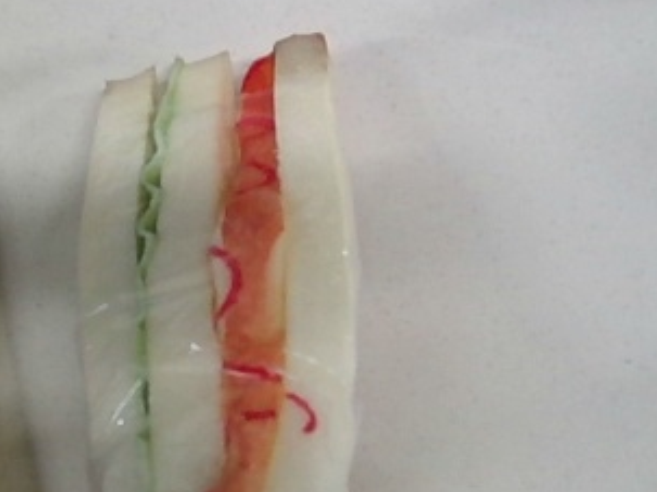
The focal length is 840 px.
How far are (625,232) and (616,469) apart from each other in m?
0.062

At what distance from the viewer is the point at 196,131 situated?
0.562 ft

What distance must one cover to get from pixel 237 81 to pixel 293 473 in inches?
3.84

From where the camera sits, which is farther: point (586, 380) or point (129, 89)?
point (586, 380)

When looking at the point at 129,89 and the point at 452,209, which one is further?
the point at 452,209

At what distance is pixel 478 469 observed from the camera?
22.0 cm

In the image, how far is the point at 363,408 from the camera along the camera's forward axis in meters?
0.215

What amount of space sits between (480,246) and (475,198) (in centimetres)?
1.2

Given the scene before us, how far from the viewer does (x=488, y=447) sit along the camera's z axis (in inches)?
8.64

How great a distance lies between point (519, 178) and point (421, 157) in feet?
0.082

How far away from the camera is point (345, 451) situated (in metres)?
0.146

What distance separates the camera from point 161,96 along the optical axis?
19.1cm

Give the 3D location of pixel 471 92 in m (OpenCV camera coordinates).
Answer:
(0.034, -0.037, 0.206)

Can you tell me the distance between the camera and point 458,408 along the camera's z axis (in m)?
0.217

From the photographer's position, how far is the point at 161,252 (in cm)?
15.7

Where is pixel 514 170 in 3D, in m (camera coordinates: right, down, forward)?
(0.046, -0.019, 0.209)

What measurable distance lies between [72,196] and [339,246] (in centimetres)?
7.9

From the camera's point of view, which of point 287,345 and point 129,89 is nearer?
point 287,345

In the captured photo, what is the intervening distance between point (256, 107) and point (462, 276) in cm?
7.2

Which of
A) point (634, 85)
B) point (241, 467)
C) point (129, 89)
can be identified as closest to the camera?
point (241, 467)

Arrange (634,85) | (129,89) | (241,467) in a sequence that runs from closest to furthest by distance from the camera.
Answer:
(241,467)
(129,89)
(634,85)

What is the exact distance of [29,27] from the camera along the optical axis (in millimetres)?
195

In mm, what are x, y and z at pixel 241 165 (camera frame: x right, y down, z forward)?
(-17, -16, 165)
